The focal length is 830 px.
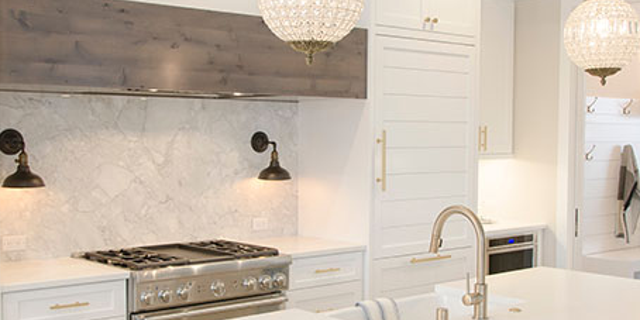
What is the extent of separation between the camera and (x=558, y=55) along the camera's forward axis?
584cm

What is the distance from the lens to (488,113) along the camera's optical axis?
592cm

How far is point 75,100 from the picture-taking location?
4203 mm

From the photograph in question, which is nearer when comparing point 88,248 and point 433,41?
point 88,248

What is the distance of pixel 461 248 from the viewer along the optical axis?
5.22m

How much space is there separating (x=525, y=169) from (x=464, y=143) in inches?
41.8

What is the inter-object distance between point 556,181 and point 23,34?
3807mm

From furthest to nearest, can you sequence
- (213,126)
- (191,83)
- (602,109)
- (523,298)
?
(602,109)
(213,126)
(191,83)
(523,298)

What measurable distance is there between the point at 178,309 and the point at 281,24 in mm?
1833

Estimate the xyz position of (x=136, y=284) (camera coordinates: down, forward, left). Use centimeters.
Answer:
(56, 373, 83)

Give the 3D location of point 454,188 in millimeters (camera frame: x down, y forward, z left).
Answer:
(176, 5139, -842)

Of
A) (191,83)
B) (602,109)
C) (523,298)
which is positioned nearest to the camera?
(523,298)

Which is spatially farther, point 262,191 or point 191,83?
point 262,191

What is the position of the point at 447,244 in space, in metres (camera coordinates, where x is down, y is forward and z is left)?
(0.53, 5.12, -0.80)

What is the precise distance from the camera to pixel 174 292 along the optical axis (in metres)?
3.85

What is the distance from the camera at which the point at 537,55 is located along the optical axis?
19.6 ft

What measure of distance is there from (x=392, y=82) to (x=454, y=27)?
0.64 metres

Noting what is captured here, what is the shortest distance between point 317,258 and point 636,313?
2.03 meters

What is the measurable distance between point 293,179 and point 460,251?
115 cm

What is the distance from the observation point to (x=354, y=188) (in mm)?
4775

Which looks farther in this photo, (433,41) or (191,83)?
(433,41)

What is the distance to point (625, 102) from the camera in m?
6.90

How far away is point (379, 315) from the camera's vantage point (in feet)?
9.42
